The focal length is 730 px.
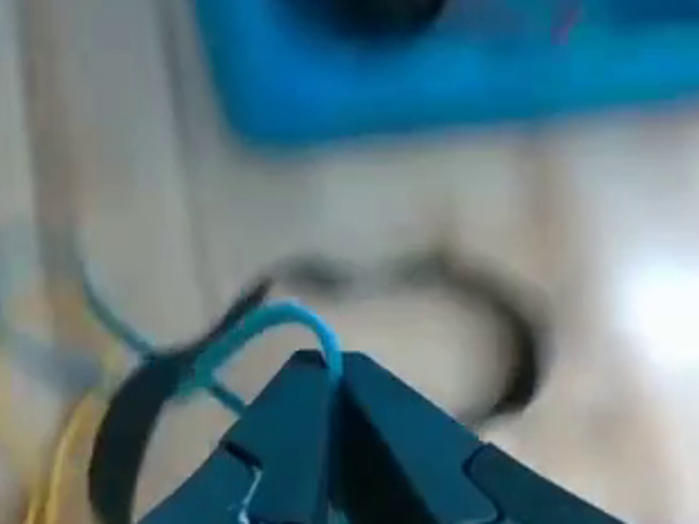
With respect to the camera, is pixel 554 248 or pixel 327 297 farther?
pixel 554 248

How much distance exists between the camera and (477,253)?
0.825ft

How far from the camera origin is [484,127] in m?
0.246

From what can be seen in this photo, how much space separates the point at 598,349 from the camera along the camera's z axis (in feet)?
0.855

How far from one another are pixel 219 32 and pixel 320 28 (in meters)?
0.056

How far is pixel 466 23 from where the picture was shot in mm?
274

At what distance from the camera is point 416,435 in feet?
0.259

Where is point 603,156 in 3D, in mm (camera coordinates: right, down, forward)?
(95, -40, 285)

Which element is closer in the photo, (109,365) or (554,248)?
(109,365)

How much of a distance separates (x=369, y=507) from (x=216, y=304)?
132mm

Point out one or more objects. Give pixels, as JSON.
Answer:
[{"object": "blue rubber band", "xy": [230, 345]}]

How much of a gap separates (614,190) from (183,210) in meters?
0.163

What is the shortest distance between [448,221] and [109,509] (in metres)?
0.139

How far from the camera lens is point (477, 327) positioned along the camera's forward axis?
0.244m

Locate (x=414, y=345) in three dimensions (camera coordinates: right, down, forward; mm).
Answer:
(20, 26, 233)

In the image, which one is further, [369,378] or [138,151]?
[138,151]

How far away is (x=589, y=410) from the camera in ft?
0.828

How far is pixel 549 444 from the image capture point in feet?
0.796
